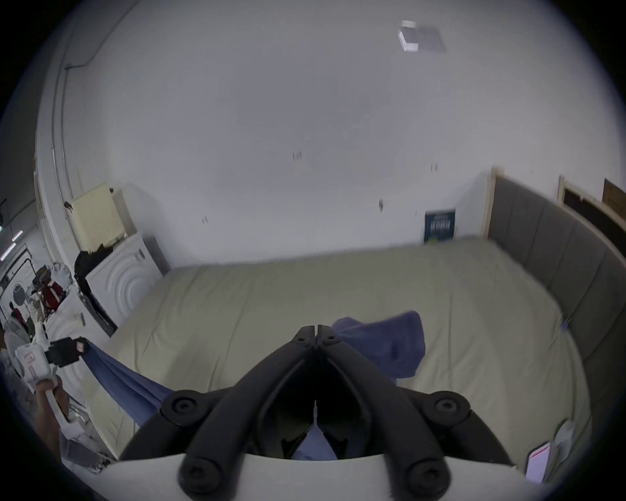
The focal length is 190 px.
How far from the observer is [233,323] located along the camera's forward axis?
0.635 meters

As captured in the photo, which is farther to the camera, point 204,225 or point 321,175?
point 204,225

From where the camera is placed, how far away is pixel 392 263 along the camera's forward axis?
0.756 metres

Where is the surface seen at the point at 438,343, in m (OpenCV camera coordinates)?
(0.333, 0.250, 0.400)

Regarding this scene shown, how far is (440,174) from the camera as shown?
71.5cm

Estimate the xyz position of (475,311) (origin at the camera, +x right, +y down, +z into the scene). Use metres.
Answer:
(0.496, 0.188, 0.428)

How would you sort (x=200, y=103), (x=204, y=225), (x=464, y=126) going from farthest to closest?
1. (x=204, y=225)
2. (x=200, y=103)
3. (x=464, y=126)

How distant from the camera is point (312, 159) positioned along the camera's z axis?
2.597 feet

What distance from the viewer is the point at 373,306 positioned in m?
0.585

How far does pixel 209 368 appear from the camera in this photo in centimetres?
47.0

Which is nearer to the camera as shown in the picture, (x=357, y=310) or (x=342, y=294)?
(x=357, y=310)

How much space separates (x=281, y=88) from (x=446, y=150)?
0.790 metres

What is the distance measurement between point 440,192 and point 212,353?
115.5 cm

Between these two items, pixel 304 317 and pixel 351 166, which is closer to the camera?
pixel 304 317

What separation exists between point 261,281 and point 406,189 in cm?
79.5

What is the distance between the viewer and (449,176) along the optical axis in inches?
27.84

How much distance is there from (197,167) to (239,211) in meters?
0.365

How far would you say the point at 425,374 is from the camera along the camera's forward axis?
34.6cm

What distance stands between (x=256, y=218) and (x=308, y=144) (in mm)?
467

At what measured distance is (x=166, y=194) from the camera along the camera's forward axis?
995mm

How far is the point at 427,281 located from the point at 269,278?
664 mm

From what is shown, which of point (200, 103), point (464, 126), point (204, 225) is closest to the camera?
point (464, 126)

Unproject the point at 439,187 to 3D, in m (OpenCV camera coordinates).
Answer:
(0.603, -0.298, 0.747)
